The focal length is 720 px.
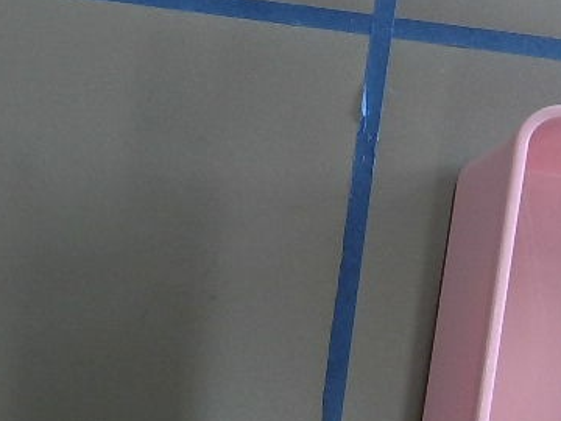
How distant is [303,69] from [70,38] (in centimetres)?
11.3

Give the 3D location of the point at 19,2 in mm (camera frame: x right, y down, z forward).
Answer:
(-127, -101, 343)

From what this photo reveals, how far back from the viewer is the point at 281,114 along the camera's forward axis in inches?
13.65

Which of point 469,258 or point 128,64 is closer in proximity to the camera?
point 469,258

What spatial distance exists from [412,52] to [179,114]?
11.6cm

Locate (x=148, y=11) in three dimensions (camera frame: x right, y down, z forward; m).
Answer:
(-0.064, -0.096, 0.345)

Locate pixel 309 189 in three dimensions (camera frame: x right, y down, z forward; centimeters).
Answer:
(1.4, -1.0, 34.7)

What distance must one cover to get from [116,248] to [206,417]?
9.1cm

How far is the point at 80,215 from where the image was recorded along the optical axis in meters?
0.343

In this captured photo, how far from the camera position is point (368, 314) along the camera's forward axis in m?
0.347

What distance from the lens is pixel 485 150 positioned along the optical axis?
350mm

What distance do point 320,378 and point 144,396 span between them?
8.4 centimetres

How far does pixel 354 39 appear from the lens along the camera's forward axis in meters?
0.348

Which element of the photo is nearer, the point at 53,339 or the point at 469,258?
the point at 469,258

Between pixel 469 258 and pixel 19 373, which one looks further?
pixel 19 373

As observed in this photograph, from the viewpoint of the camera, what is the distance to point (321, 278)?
1.138 feet

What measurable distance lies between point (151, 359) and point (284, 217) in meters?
0.093

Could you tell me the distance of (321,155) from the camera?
0.347 meters

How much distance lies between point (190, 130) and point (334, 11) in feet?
0.296

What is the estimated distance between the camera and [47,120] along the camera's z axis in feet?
1.125

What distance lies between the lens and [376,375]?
347 mm
